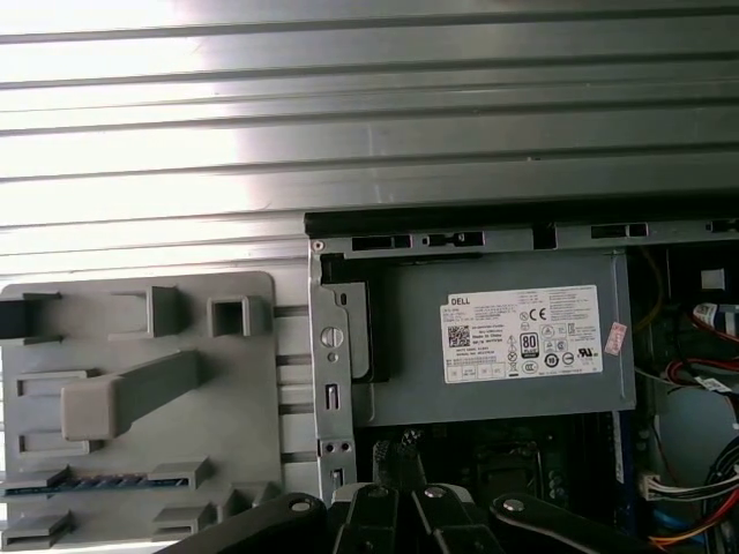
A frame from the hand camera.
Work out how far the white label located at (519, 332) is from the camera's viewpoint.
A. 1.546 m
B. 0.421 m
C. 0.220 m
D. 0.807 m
C
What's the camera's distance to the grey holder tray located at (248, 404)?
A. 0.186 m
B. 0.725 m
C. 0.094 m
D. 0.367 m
D
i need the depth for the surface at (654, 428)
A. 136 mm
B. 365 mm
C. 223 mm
B
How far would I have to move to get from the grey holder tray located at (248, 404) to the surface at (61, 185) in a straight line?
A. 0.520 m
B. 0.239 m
B
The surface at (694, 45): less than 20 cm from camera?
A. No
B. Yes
A
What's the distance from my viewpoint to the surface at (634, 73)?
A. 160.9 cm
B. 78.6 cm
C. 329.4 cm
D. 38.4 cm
D
